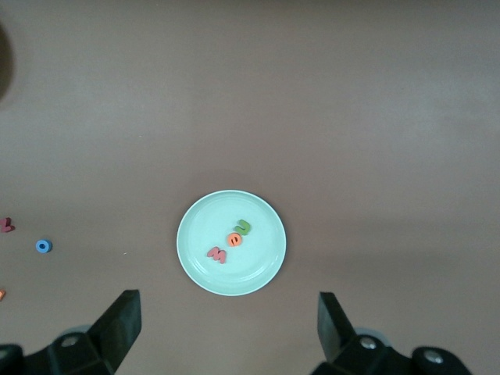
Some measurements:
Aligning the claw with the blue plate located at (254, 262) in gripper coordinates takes 1.9cm right and 12.6cm down.
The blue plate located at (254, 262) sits 41.7cm from the gripper's fingertips.
